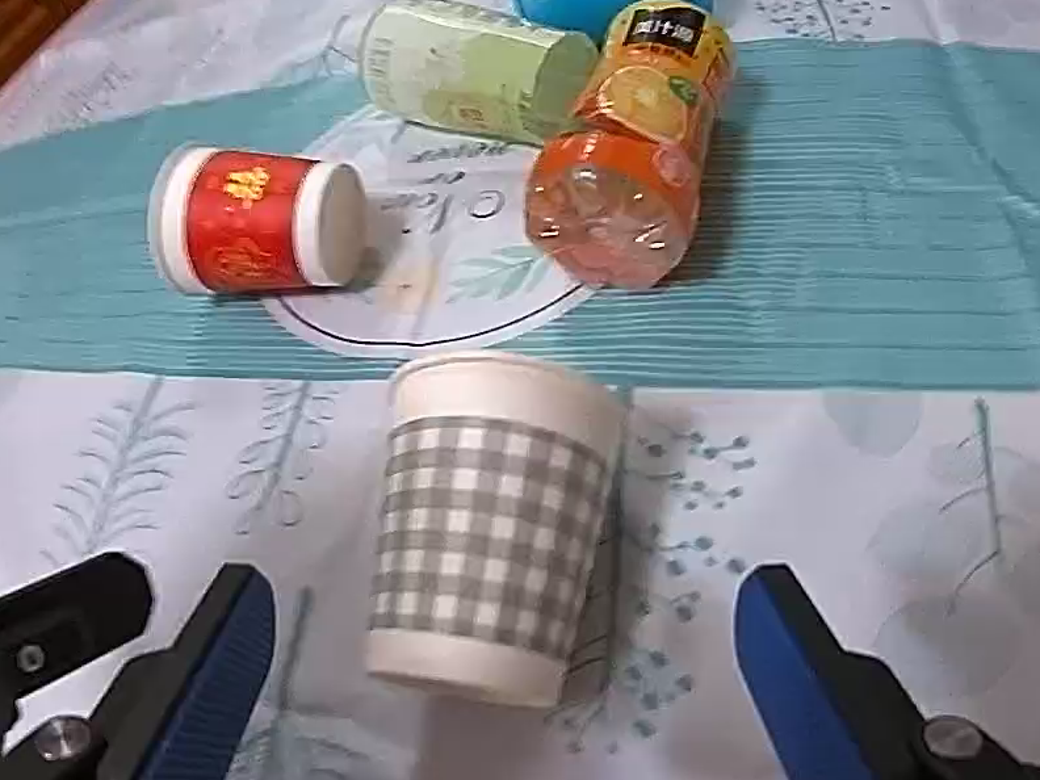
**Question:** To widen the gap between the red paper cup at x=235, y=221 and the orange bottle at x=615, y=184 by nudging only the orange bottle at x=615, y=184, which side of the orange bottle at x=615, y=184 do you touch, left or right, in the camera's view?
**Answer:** left

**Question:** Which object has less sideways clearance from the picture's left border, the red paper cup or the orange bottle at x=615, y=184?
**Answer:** the red paper cup

